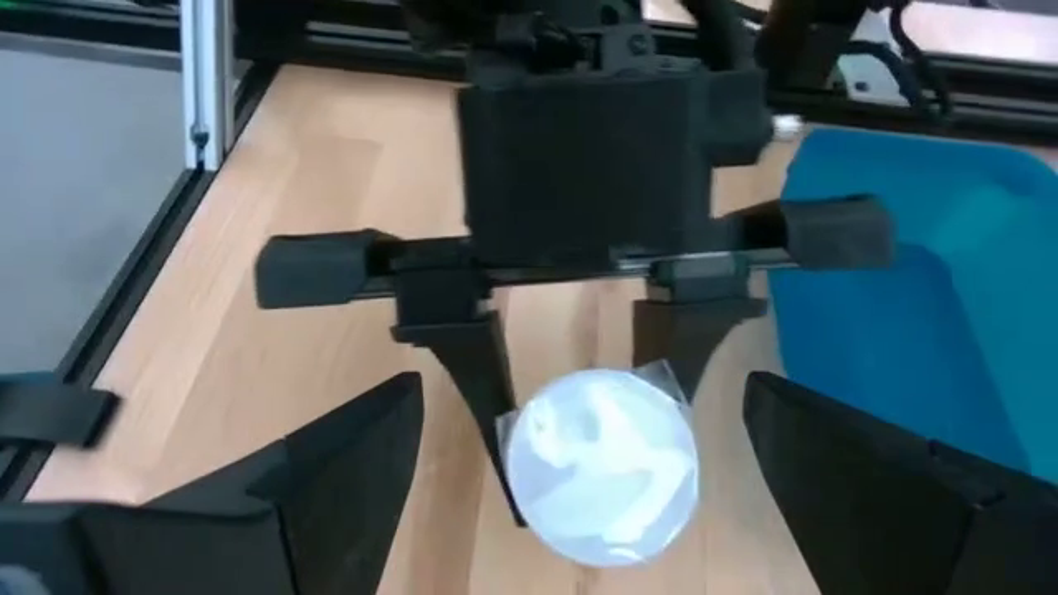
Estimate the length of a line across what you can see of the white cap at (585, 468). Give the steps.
True size: about 4.3 cm
Opposite edges: (506, 468), (698, 468)
Apparent size = 698 - 506 = 192 px
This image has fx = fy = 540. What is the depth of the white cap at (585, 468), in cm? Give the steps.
Distance from the camera = focal length * true size / apparent size = 540 * 4.3 / 192 = 12.1 cm
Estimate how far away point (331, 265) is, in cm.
14.3
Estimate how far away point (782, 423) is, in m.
0.092
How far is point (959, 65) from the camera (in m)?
0.372
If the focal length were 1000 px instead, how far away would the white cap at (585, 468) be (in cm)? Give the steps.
Distance from the camera = focal length * true size / apparent size = 1000 * 4.3 / 192 = 22.4 cm
